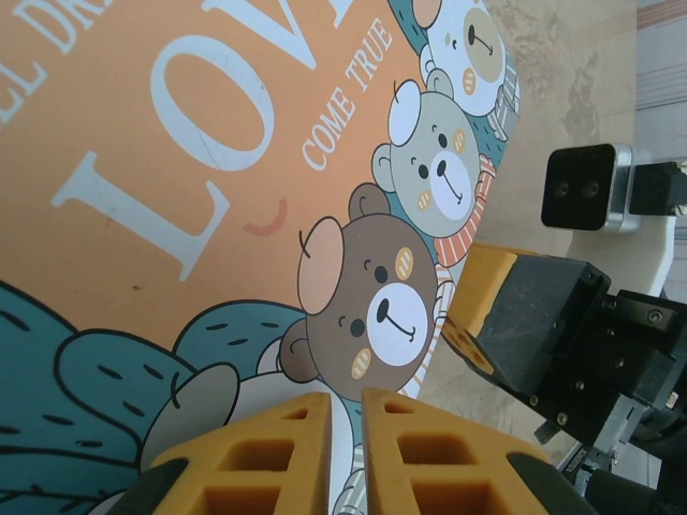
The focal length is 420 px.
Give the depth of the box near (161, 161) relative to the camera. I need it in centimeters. 7.2
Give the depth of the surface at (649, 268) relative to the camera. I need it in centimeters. 18.6
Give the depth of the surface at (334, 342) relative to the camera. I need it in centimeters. 10.1
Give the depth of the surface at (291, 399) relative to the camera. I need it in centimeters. 8.6
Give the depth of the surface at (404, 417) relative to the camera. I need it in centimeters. 7.5
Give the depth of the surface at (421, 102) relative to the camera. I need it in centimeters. 12.0
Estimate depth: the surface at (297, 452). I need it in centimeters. 6.5
